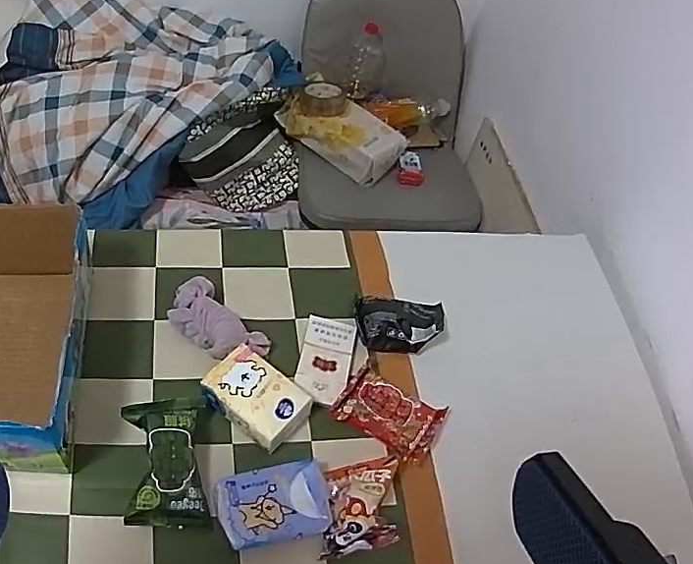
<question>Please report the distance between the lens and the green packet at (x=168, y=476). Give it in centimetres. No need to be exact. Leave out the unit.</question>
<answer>50</answer>
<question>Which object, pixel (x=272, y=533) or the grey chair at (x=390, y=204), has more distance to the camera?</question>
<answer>grey chair at (x=390, y=204)</answer>
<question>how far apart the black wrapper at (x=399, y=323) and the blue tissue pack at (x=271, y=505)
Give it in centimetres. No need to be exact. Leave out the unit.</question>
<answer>25</answer>
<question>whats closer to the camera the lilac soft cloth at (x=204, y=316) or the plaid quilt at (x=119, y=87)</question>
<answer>lilac soft cloth</answer>
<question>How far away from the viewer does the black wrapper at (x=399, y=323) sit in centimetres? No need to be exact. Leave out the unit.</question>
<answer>68</answer>
